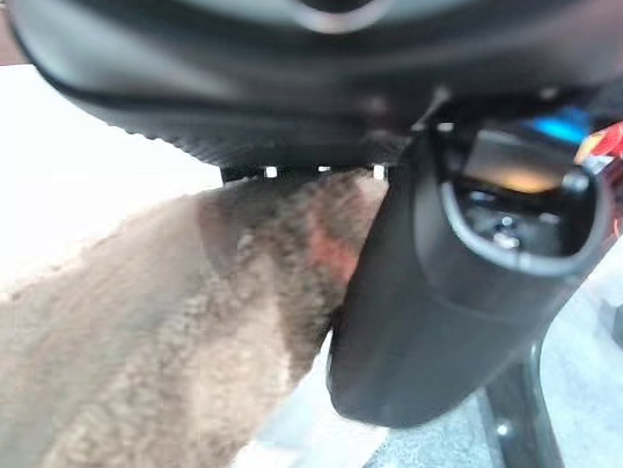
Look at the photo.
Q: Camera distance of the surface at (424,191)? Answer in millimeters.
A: 60 mm
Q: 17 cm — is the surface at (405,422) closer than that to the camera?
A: yep
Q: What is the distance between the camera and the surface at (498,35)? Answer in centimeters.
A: 4.7 cm
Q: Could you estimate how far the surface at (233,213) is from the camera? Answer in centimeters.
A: 9.2 cm
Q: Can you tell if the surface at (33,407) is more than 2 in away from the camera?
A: yep
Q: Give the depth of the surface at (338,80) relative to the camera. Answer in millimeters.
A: 54 mm
